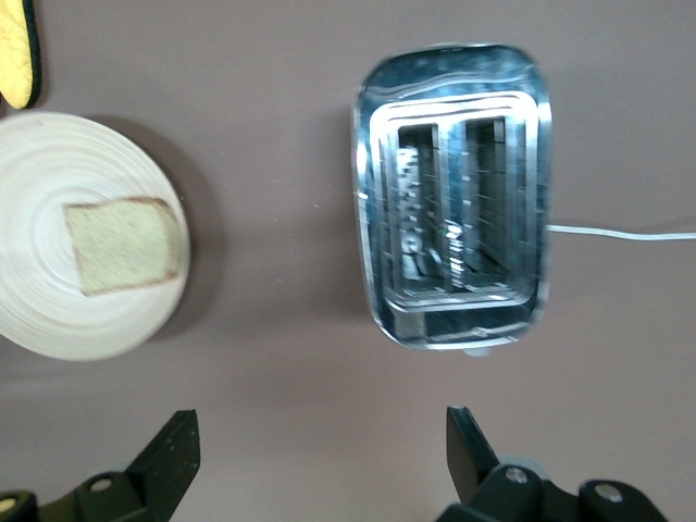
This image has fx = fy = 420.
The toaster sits 33.9 centimetres from the camera.
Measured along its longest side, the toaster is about 24.4 centimetres.
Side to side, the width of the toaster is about 15.4 centimetres.
